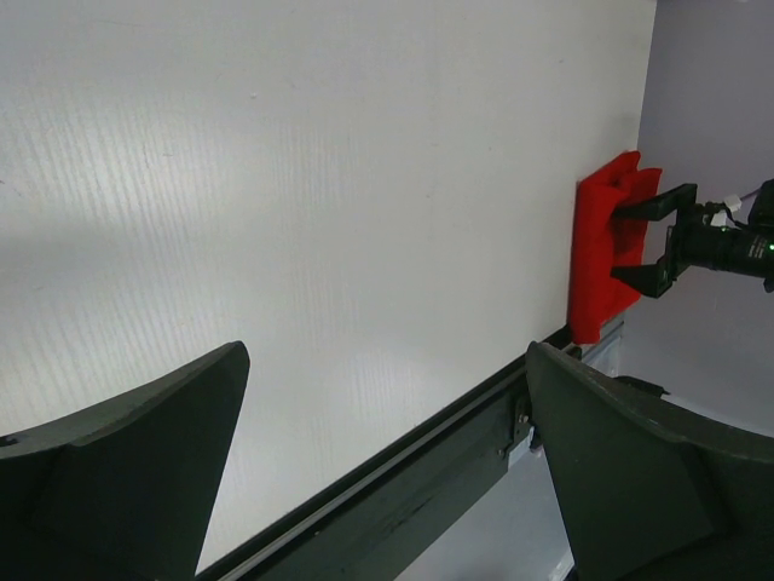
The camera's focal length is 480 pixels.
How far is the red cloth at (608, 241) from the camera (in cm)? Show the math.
Physical size ≈ 27.6 cm
Edges: (590, 343), (624, 152)
Size in pixels = √((624 − 590)² + (343 − 152)²) = 194 px
Depth = focal length × physical size ÷ size in pixels = 480 × 27.6 ÷ 194 = 68.3 cm
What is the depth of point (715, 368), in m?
0.811
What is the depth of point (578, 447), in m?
0.109
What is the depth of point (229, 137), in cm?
26.8
